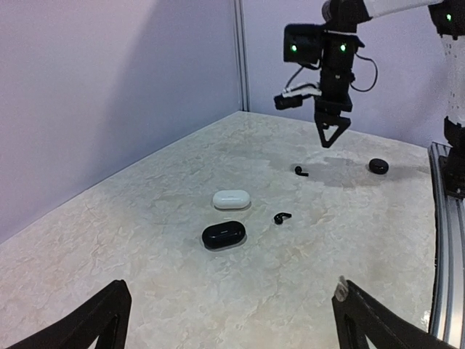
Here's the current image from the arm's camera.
In image coordinates, the black case seen at x=224, y=234 lies on the following side of the gripper: left.
For the black case seen at x=224, y=234 to end up where the white case seen at x=232, y=198 is, the camera-frame move is 12 millimetres to the right, 45 millimetres up and 77 millimetres forward.
